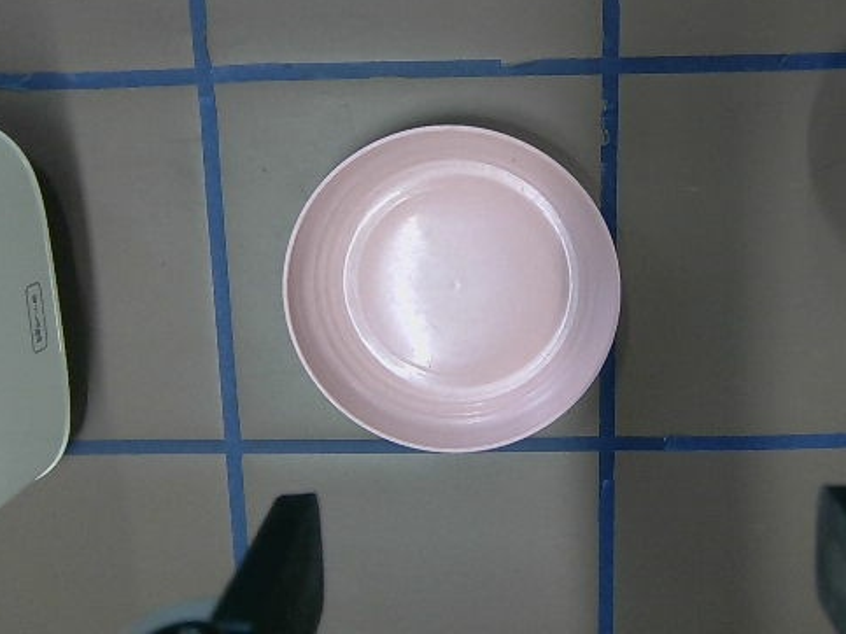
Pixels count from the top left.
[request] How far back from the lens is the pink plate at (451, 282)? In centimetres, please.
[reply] ~50.9 centimetres
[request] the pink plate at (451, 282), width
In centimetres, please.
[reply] ~20.1 centimetres
